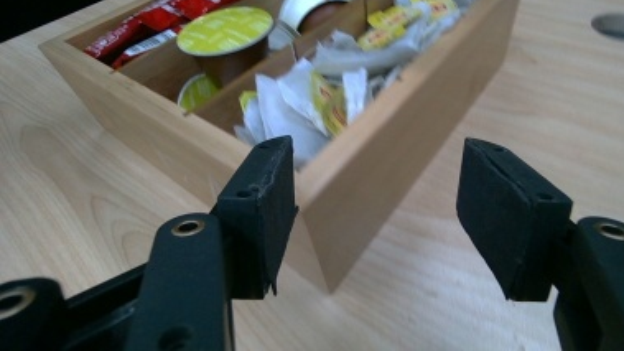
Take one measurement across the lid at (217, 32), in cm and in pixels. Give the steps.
Actual size ~ 5.2 cm
Edges: (176, 42), (271, 20)
Apparent size = sqrt((271 - 176)**2 + (42 - 20)**2) = 98 px
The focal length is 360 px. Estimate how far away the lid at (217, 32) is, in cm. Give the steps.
Depth = focal length * actual size / apparent size = 360 * 5.2 / 98 = 19.1 cm
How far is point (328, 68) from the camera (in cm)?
17.7
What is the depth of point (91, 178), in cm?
24.4
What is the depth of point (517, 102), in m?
0.255
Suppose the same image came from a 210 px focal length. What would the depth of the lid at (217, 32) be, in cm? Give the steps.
Depth = focal length * actual size / apparent size = 210 * 5.2 / 98 = 11.1 cm
